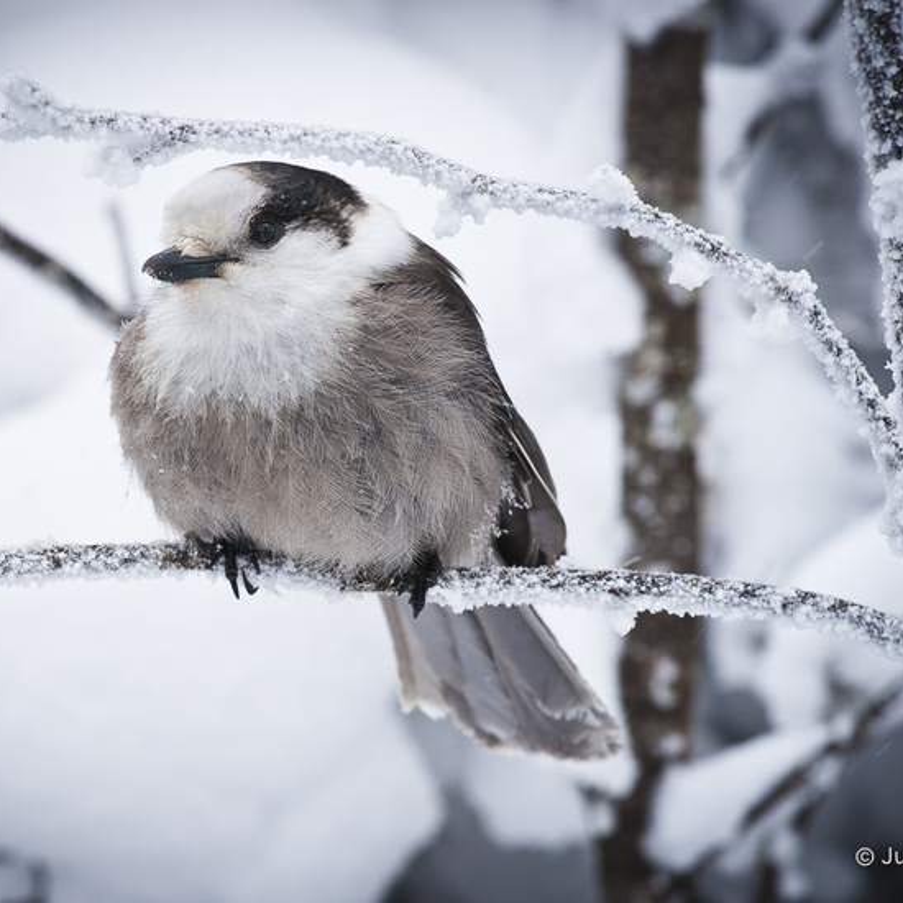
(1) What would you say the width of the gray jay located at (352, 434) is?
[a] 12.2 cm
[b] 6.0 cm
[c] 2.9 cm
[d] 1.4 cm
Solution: [a]
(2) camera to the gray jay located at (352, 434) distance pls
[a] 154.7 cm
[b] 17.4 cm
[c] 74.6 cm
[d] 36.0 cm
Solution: [d]
